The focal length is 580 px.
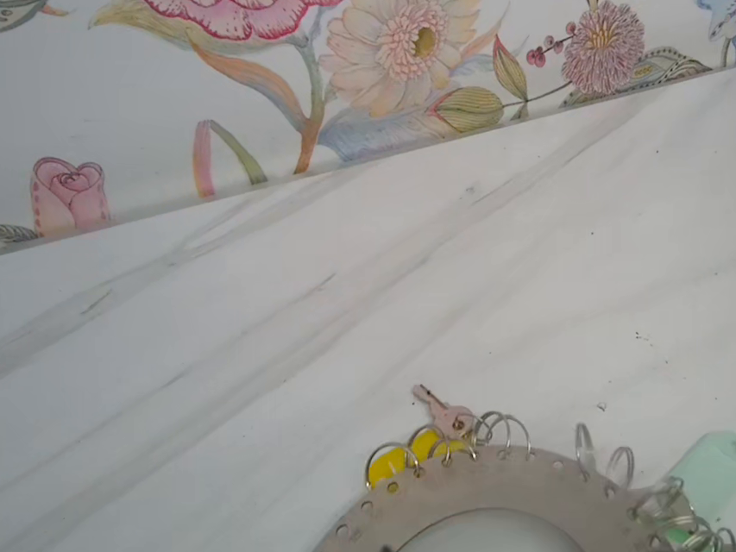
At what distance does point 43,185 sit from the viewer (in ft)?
1.594

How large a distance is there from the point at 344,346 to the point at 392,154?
24.0 centimetres

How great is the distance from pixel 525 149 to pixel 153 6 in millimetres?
273

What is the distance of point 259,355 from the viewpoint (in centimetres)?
33.2

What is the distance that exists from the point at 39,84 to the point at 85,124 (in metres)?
0.033

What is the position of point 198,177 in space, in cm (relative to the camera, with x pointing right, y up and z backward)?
(-12.4, 7.3, -50.5)

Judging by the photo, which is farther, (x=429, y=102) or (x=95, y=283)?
(x=429, y=102)

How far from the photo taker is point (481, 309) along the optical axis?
0.323 metres

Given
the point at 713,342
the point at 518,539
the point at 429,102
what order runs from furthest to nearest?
the point at 429,102
the point at 713,342
the point at 518,539

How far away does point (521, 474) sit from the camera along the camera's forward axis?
0.756 feet

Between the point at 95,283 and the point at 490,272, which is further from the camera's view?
the point at 95,283

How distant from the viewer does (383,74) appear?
0.488m

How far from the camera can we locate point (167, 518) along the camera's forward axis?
10.59 inches

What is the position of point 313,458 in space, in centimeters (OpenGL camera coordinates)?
(-2.0, -7.5, -27.4)

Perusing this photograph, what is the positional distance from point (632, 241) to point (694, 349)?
0.302ft

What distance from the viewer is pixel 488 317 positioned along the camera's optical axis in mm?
315

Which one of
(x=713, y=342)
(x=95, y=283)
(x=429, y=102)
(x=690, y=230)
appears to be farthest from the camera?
(x=429, y=102)

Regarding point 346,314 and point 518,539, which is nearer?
point 518,539

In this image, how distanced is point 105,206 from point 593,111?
1.295ft

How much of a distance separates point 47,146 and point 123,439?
0.248m

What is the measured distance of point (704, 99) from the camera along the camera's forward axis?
0.465m

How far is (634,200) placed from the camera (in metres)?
0.371

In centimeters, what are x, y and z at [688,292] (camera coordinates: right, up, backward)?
(17.9, -0.9, -29.5)
